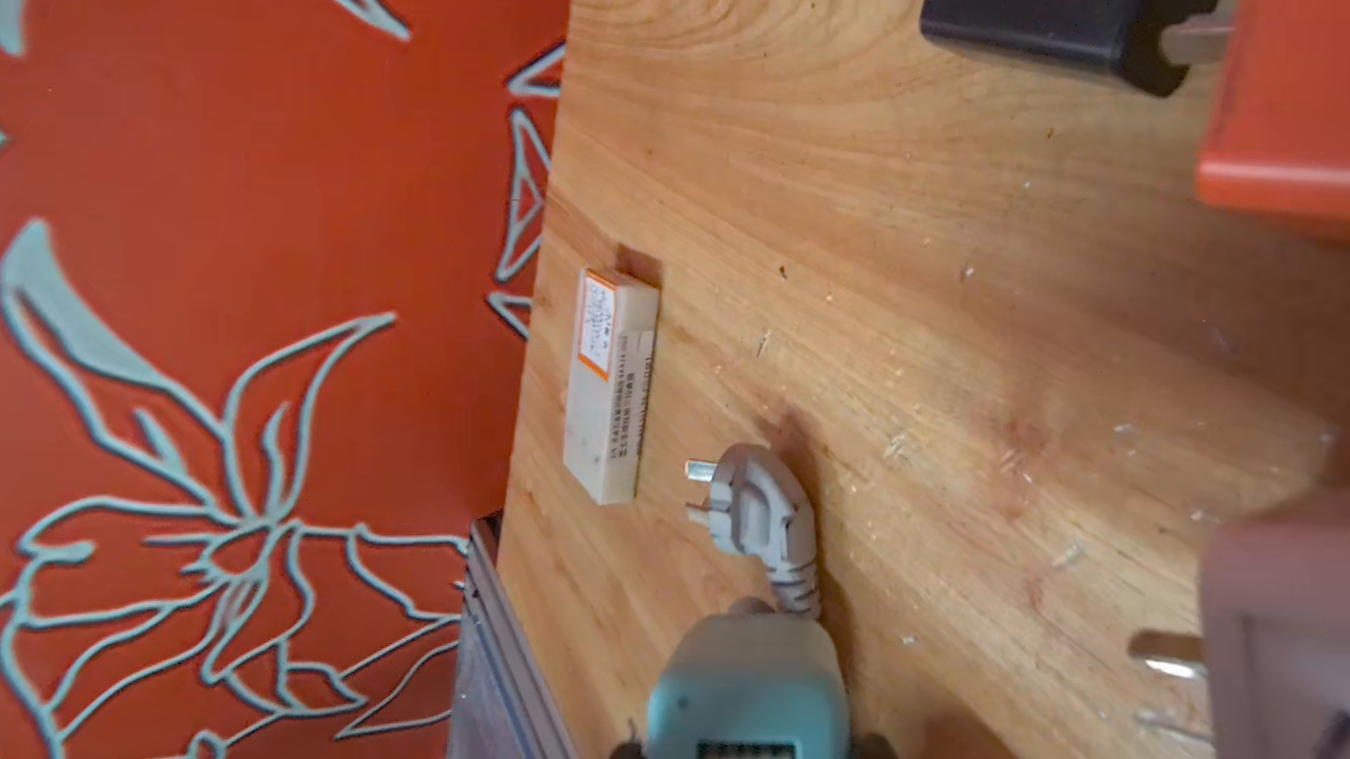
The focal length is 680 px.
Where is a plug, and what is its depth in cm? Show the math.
Location: (761, 521)
Endpoints: (736, 554), (802, 488)
Size in the image = sqrt((802 - 736)^2 + (554 - 488)^2) = 93 px
Real size: about 3.0 cm
Depth = focal length * real size / size in the image = 680 * 3.0 / 93 = 21.9 cm
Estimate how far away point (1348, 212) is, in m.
0.077
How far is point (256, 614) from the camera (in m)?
0.480
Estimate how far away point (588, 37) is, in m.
0.360
